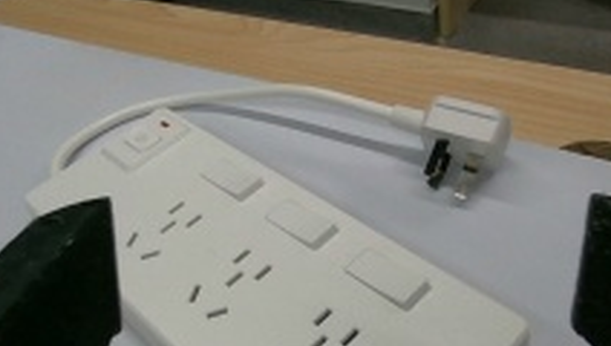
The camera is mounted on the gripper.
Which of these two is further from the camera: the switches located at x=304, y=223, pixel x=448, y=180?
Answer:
Of the two, the switches located at x=304, y=223 and pixel x=448, y=180, the farther is pixel x=448, y=180.
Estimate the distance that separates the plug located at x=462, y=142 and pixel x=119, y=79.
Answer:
Between the plug located at x=462, y=142 and pixel x=119, y=79, the distance is 9.4 in.
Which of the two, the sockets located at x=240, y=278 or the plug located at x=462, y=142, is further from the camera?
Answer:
Ranking the sockets located at x=240, y=278 and the plug located at x=462, y=142 by depth, the farther comes out as the plug.
